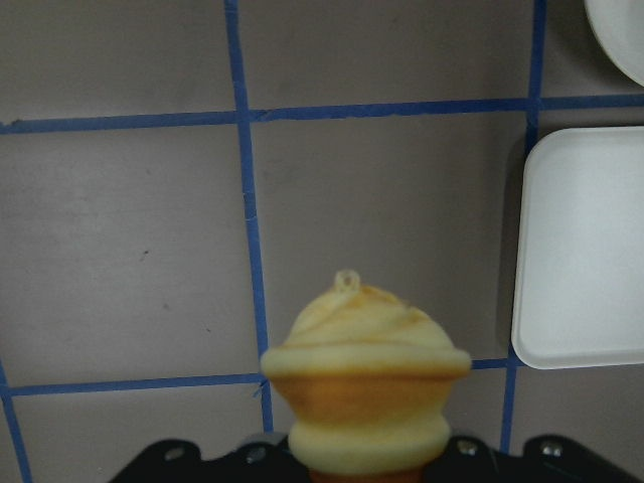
| distance camera to the spot at pixel (553, 62) | 373 mm |
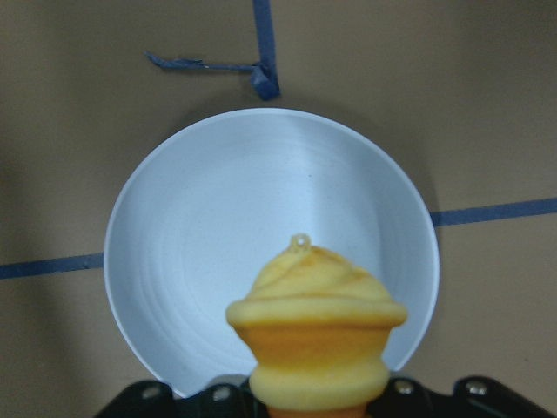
| distance camera to the spot at pixel (358, 137) | 221 mm |
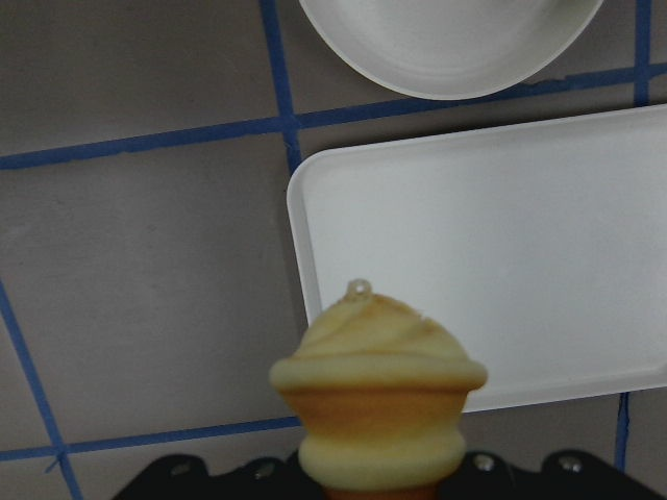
| distance camera to the spot at pixel (356, 361) | 108 mm |
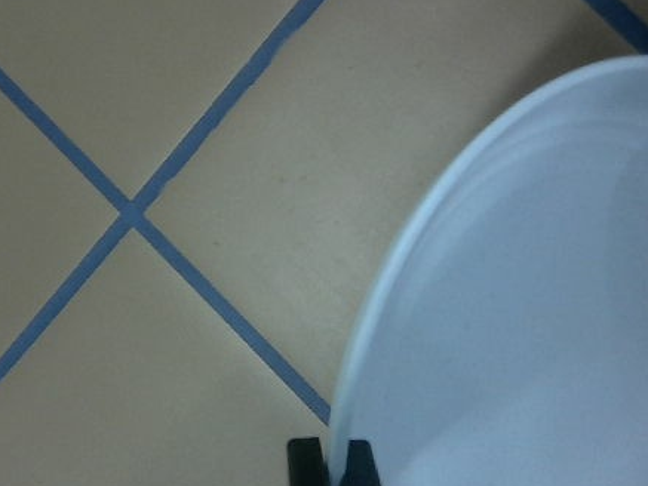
| distance camera to the spot at pixel (451, 249) | 189 mm |
